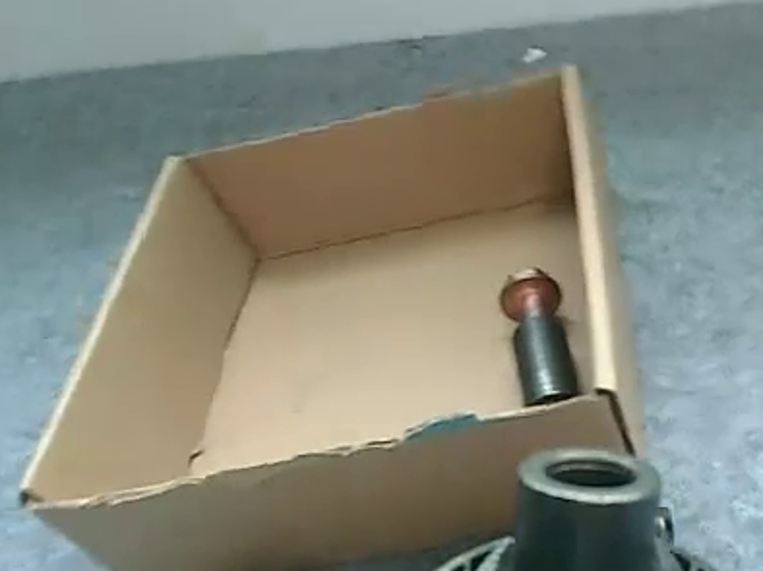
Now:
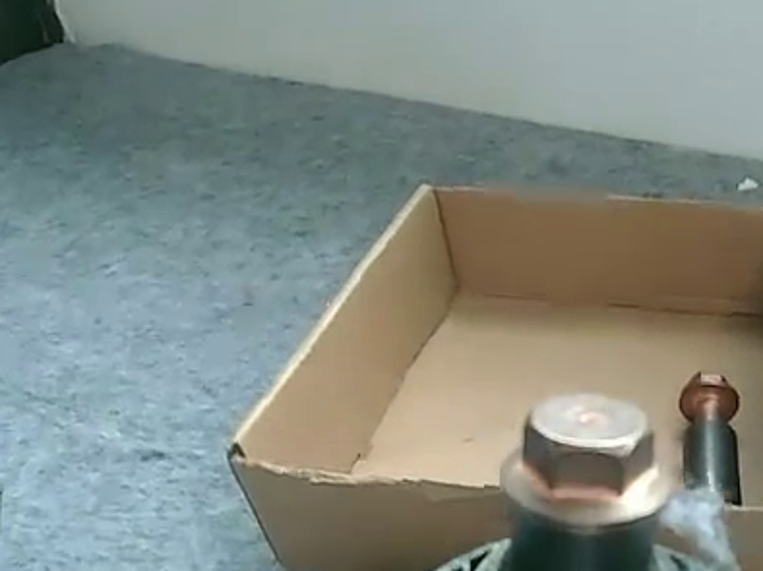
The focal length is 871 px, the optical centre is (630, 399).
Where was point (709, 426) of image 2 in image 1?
[534, 323]
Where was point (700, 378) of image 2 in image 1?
[513, 276]
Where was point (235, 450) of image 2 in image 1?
[25, 497]
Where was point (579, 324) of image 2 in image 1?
[394, 252]
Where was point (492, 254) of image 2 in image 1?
[278, 204]
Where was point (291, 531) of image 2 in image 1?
[123, 558]
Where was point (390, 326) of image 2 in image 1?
[182, 313]
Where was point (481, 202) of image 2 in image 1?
[242, 152]
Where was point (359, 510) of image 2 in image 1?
[177, 519]
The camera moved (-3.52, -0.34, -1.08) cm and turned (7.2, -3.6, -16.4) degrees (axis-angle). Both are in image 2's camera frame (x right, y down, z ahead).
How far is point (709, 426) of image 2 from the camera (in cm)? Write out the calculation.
Same point in image 1: (534, 323)
Lens distortion: small
Corrected for the turn = (534, 323) rotated by (-7.2, 3.6, 16.4) degrees = (598, 415)
Shift in x = 598 - 709 = -111 px
Pixels from centre = 598 - 630 = -32 px
Depth = (focal length * move right - pixels from centre * move ahead) / shift = (871 * (-3.52) - (-32) * (-1.08)) / (-111) = (-3065.92 - 34.56) / (-111) = -3100.48 / (-111) = 27.9 cm
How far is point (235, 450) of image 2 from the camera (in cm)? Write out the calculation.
Same point in image 1: (25, 497)
Lens distortion: small
Corrected for the turn = (25, 497) rotated by (-7.2, 3.6, 16.4) degrees = (79, 438)
Shift in x = 79 - 235 = -156 px
Pixels from centre = 79 - 630 = -551 px
Depth = (focal length * move right - pixels from centre * move ahead) / shift = (871 * (-3.52) - (-551) * (-1.08)) / (-156) = (-3065.92 - 595.08) / (-156) = -3661 / (-156) = 23.5 cm
